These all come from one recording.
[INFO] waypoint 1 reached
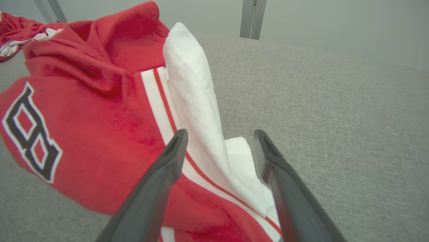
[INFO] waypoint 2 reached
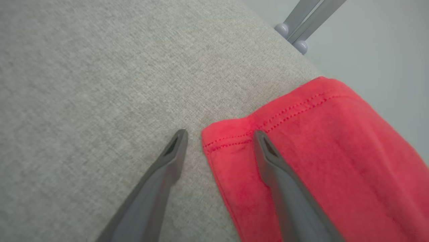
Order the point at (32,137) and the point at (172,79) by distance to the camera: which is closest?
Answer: The point at (32,137) is nearer the lens.
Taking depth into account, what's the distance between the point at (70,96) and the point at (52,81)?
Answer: Estimated: 1.3 cm.
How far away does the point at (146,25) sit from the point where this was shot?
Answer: About 12.1 cm from the camera.
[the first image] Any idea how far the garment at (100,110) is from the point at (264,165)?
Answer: Best guess: 11.9 cm.
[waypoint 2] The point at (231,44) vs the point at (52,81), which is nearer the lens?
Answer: Closer: the point at (52,81)
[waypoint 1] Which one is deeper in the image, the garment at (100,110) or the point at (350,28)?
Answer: The point at (350,28) lies farther out.
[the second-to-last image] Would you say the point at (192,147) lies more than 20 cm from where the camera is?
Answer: No.
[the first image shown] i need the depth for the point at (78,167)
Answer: Its depth is about 9.7 cm.
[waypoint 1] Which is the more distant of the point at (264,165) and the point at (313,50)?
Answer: The point at (313,50) is farther.
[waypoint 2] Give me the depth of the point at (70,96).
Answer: It's 8.7 cm away.
